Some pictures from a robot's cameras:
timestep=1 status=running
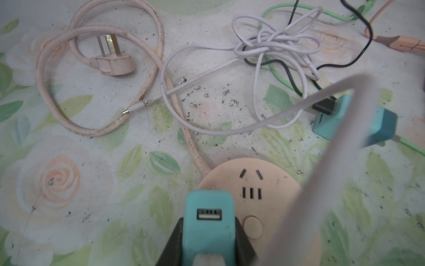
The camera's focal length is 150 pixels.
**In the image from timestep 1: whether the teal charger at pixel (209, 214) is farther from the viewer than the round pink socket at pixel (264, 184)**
no

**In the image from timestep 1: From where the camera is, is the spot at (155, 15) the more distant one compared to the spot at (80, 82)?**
yes

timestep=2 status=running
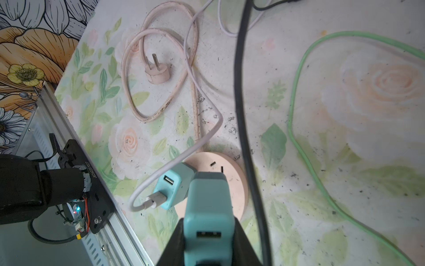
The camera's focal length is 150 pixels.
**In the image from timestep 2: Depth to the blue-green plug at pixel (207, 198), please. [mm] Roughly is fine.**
85 millimetres

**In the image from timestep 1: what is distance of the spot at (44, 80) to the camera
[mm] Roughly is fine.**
185 millimetres

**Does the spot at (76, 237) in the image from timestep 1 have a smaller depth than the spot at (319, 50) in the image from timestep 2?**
yes

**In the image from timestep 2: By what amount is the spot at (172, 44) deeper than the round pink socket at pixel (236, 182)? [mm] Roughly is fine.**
84 millimetres

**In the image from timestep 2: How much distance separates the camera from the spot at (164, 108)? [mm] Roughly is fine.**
242 millimetres

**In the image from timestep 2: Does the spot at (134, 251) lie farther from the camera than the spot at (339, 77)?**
yes

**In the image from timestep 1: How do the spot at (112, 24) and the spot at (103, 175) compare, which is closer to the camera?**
the spot at (103, 175)

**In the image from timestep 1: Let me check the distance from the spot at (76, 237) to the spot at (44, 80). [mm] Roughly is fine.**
182 millimetres

